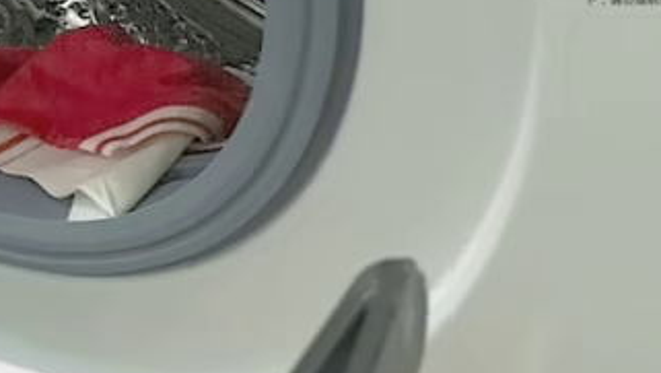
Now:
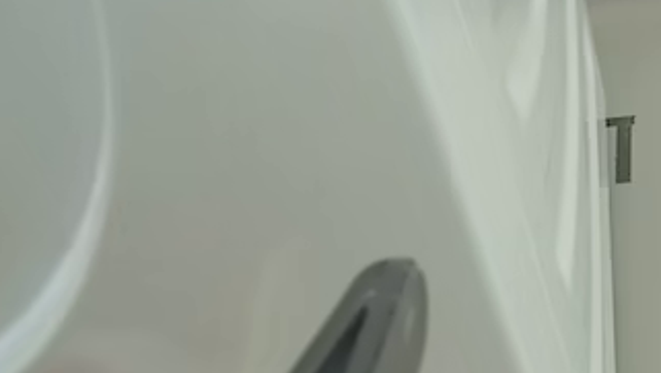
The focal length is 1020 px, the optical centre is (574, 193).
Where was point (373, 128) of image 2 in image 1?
out of view
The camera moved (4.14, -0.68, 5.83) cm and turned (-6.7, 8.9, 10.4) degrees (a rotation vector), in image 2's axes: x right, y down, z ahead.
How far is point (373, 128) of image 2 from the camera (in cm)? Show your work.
Same point in image 1: out of view, so can't triangulate
Estimated depth ~ 24.6 cm
